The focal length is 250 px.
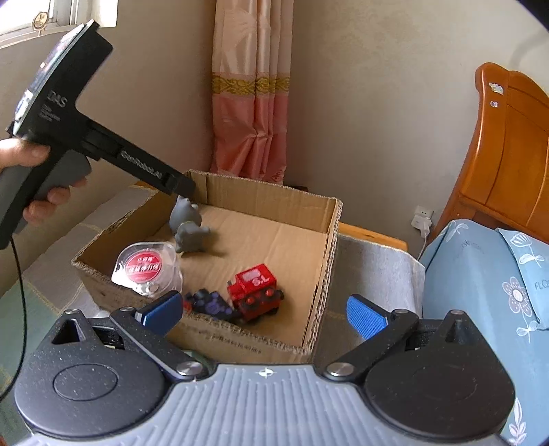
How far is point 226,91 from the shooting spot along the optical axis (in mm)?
650

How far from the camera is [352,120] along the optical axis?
88.2 centimetres

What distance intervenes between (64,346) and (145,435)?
42mm

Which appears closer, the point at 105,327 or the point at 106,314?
the point at 105,327

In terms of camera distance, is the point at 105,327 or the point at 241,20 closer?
the point at 105,327

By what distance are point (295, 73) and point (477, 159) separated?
74.0 centimetres

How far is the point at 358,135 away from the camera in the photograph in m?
0.906

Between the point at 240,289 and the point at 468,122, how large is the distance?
1.025 metres

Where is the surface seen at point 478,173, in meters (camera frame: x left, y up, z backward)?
(-0.717, 0.209, -0.620)

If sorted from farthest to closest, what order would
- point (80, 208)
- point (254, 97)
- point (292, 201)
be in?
point (254, 97) > point (80, 208) > point (292, 201)

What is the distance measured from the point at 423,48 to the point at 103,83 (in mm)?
1000

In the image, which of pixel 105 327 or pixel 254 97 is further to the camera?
pixel 254 97

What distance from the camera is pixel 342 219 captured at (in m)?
1.138

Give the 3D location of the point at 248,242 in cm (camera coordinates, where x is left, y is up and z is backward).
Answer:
(2.4, -1.0, -36.1)

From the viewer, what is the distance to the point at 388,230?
1082mm

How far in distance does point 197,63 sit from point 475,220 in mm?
1067

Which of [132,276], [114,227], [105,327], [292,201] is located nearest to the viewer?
[105,327]

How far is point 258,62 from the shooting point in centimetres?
58.1

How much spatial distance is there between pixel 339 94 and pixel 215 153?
1.713 ft

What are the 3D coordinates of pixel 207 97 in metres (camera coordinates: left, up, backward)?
(0.186, 0.446, -0.725)

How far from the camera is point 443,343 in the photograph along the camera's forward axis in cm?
5.9

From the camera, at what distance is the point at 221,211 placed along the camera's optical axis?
0.417 metres

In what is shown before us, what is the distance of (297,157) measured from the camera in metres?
1.054
